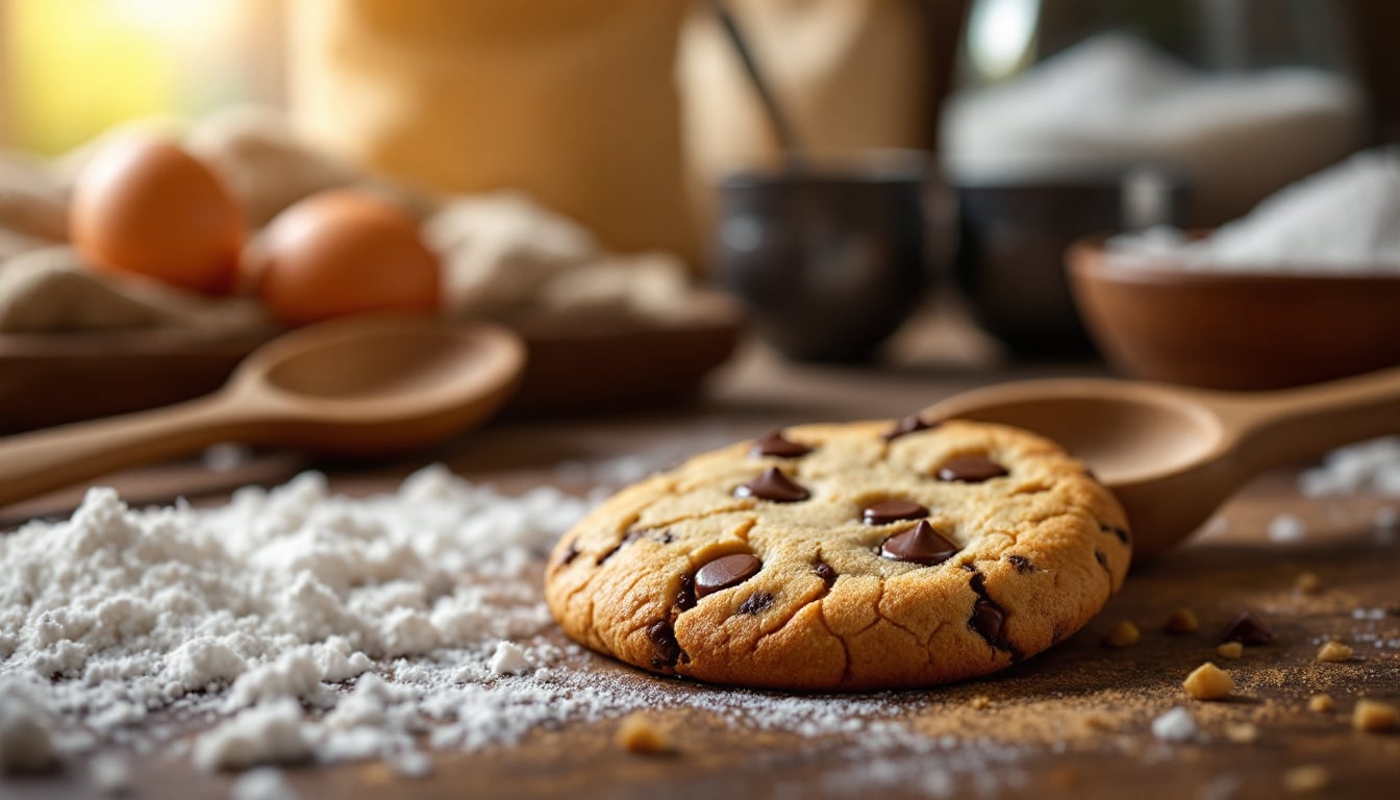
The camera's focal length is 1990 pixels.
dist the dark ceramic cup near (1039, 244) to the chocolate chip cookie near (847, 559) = 9 in.
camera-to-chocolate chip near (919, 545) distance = 13 in.
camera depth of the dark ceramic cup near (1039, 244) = 21 in.
